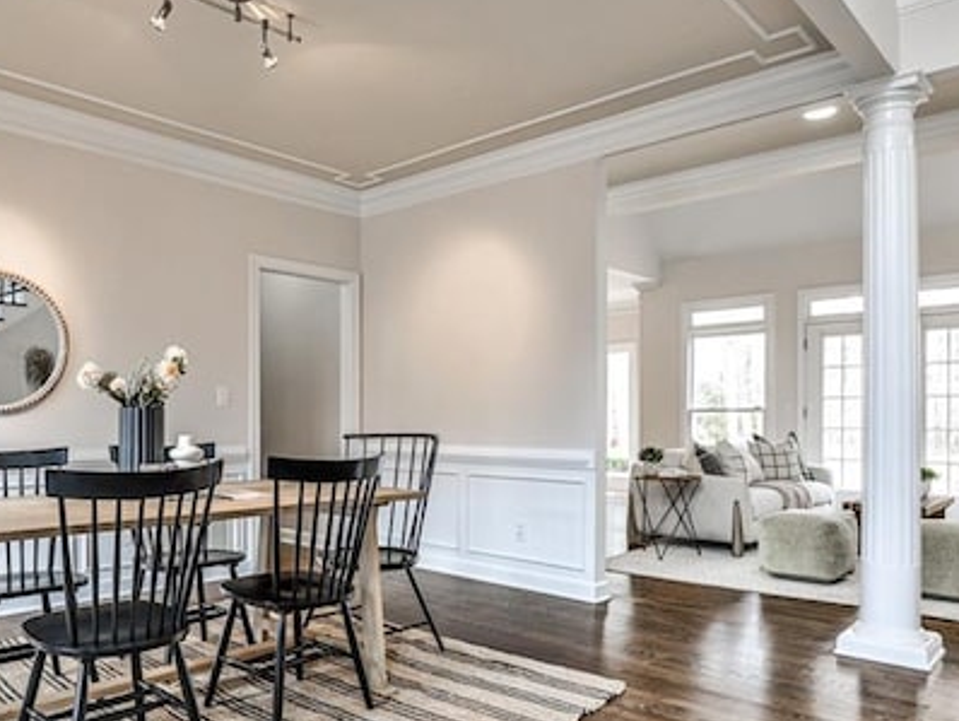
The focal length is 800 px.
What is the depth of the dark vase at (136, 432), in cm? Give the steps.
Opposite edges: (138, 405), (138, 468)
True size: about 22.8 cm
Size in pixels = 468 - 405 = 63 px
Depth = focal length * true size / size in pixels = 800 * 22.8 / 63 = 289.5 cm
